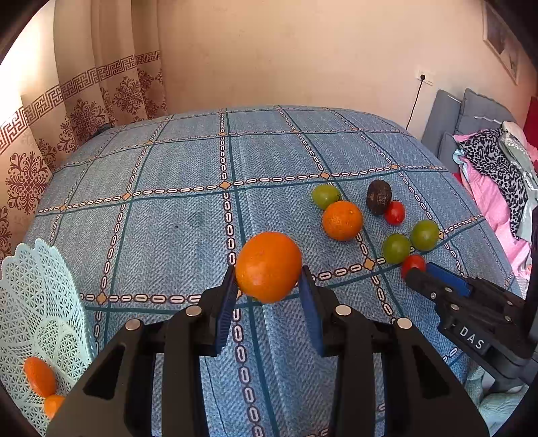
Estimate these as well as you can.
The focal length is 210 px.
(1) To close the gap between the orange fruit seen at (268, 266) and the green fruit seen at (396, 246) by moving only the orange fruit seen at (268, 266), which way should the arm slide it in the image, right or left?
Solution: right
(2) If a radar at the camera scanned the scene, which of the red tomato seen at (412, 261) or the orange fruit seen at (268, 266) would give the longer echo delay?
Solution: the red tomato
(3) To push the red tomato seen at (412, 261) away from the orange fruit seen at (268, 266), which side of the red tomato seen at (412, 261) does my hand go on, left or right, from the camera's view?
Solution: left
(4) Someone says the orange fruit seen at (268, 266) is farther from the camera than the green fruit seen at (396, 246). Are they right?
Solution: no
